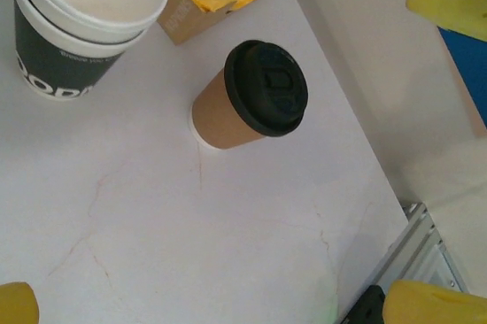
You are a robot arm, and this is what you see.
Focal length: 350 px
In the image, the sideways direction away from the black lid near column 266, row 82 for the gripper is left.
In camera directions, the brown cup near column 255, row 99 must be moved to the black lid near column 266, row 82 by 9 millimeters to the right, 15 millimeters up and 4 millimeters forward.
